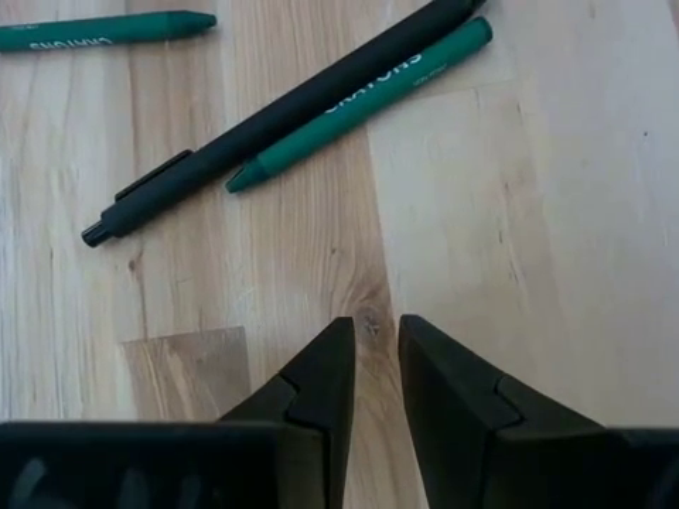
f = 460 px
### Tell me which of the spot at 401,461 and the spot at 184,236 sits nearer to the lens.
That would be the spot at 401,461.

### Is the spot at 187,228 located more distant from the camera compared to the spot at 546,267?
Yes.

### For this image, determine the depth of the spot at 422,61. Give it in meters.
Its depth is about 0.131 meters.

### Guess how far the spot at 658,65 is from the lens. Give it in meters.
0.125 meters, roughly.

